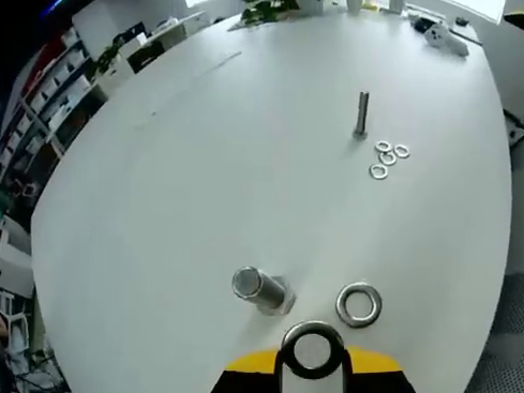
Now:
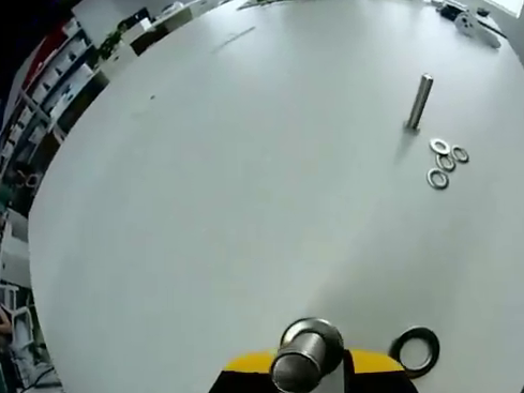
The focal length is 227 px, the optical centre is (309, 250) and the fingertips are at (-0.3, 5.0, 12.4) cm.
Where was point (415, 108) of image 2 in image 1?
[359, 117]
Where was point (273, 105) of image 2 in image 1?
[255, 121]
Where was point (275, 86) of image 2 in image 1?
[257, 104]
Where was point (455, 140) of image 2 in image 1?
[399, 141]
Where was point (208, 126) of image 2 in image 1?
[201, 139]
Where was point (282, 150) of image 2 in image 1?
[259, 157]
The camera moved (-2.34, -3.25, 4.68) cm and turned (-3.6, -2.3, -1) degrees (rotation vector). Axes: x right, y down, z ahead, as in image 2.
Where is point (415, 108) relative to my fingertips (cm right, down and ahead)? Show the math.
In image 1: (359, 117)
Lens distortion: too large to triangulate
Estimated depth: about 14.2 cm
Right of the camera: about 8.5 cm
Down from the camera: about -11.4 cm
Offset = (right, down, depth) - fingertips = (8.5, -11.4, 14.2) - (-0.3, 5.0, 12.4) = (8.8, -16.4, 1.8) cm
Between the fingers? no
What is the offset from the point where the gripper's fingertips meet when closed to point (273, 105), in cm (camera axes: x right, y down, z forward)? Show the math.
In image 1: (255, 121)
Lens distortion: too large to triangulate
Estimated depth: about 19.2 cm
Right of the camera: about -3.5 cm
Down from the camera: about -14.5 cm
Offset = (right, down, depth) - fingertips = (-3.5, -14.5, 19.2) - (-0.3, 5.0, 12.4) = (-3.2, -19.5, 6.8) cm
Between the fingers? no
